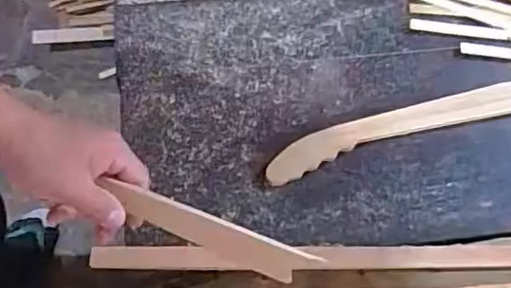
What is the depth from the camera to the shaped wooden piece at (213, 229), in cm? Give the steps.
Opposite edges: (99, 181), (316, 265)
Physical span across the line of sight ≈ 19.7 cm
Span in the image = √((316 - 99)² + (265 - 181)²) = 233 px
Focal length ≈ 580 px
Distance from the camera = focal length · physical span / span in the image = 580 · 19.7 / 233 = 49.0 cm
